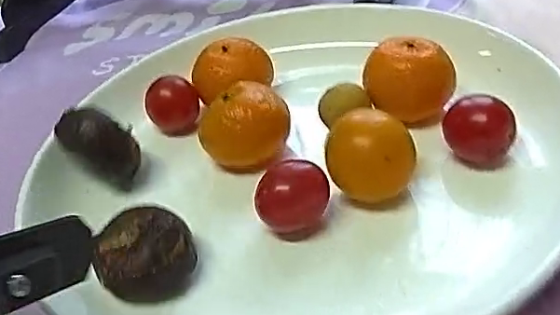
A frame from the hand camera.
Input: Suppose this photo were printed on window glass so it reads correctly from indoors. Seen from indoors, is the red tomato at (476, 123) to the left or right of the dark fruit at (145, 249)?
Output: right
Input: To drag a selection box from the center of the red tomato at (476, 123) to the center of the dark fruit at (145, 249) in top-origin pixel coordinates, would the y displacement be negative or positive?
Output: positive
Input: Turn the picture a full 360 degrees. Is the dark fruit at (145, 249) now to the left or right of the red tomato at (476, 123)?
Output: left
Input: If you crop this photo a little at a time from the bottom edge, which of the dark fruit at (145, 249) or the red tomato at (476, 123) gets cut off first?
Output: the dark fruit
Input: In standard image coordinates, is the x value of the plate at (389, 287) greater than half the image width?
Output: yes
